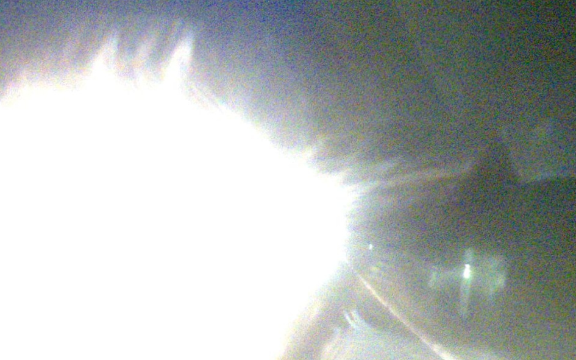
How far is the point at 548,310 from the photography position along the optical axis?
26345 mm

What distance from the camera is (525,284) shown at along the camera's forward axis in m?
32.0

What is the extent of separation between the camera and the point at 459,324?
24.4 meters

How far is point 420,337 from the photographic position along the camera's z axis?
24.6 m
